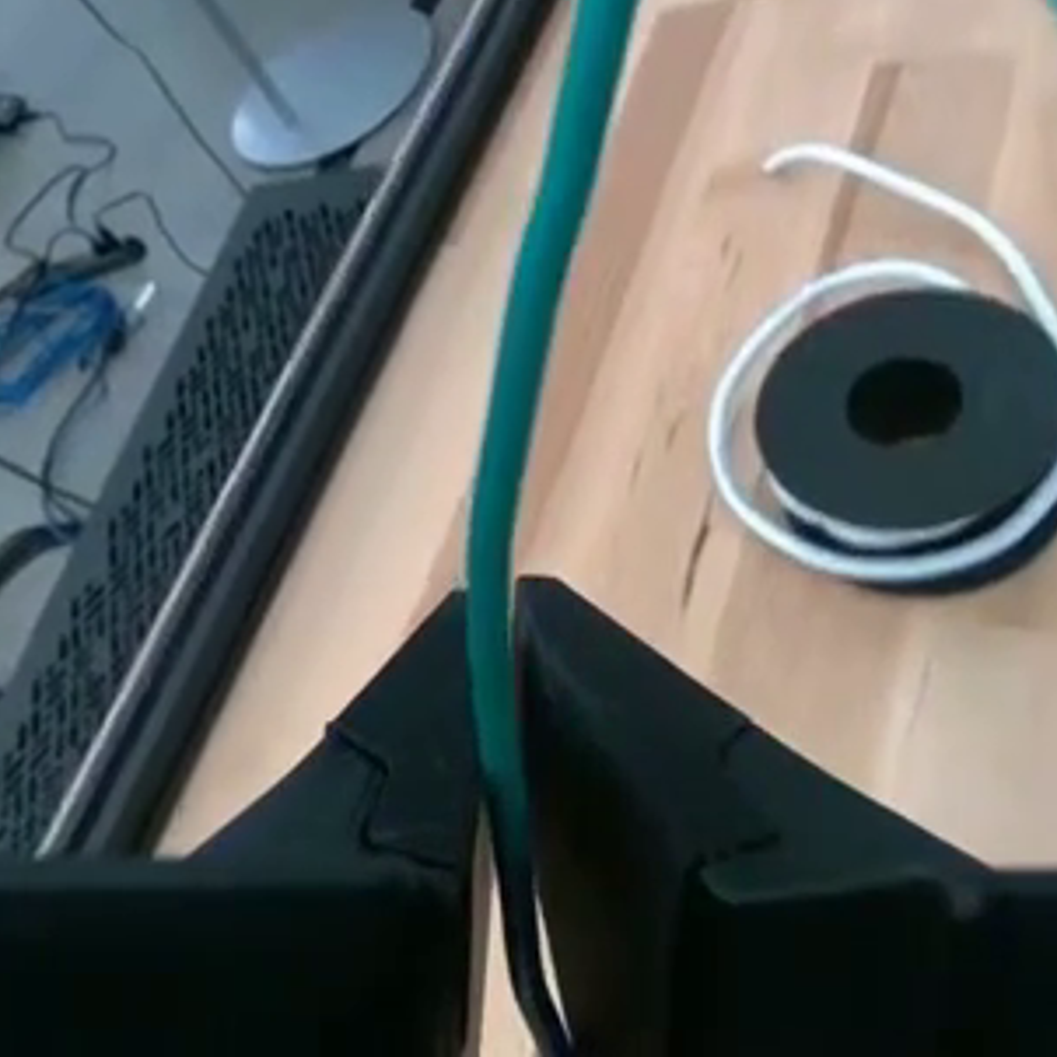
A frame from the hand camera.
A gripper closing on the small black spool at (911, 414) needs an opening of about 6.6 centimeters.
